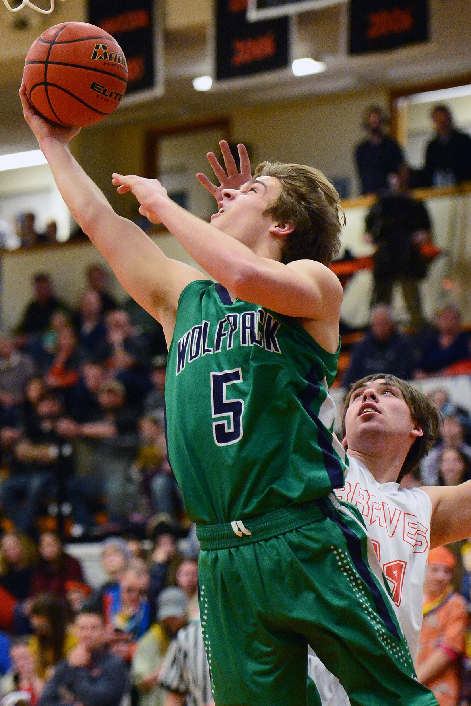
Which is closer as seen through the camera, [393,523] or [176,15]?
[393,523]

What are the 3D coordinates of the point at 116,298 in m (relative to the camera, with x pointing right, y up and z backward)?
(-1.57, 0.72, -24.32)

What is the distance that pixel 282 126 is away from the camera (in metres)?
26.7

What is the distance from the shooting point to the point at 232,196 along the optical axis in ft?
16.4

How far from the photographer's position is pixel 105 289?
78.8 feet

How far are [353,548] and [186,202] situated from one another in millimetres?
23178

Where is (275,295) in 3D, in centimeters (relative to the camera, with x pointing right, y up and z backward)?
(9, 13, -430)

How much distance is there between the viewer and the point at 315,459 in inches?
173

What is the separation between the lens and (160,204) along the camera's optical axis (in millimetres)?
4512

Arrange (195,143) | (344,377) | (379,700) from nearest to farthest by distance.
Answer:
1. (379,700)
2. (344,377)
3. (195,143)

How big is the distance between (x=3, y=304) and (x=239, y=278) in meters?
22.7

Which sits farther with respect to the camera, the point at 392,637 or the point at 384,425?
the point at 384,425

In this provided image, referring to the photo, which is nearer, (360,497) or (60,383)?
(360,497)

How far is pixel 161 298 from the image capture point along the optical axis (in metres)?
5.13

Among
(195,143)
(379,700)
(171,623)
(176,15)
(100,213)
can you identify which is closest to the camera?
(379,700)

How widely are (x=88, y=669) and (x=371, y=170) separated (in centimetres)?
999

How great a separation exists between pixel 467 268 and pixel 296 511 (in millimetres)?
17193

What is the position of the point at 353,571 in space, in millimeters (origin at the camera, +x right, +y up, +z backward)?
(277, -514, -4349)

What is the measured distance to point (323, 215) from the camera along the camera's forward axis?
4.92 m

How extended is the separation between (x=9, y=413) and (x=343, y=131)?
7.54m

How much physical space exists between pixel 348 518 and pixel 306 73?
66.7ft

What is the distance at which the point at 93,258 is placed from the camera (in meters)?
25.2

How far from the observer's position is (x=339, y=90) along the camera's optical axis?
25.6 metres
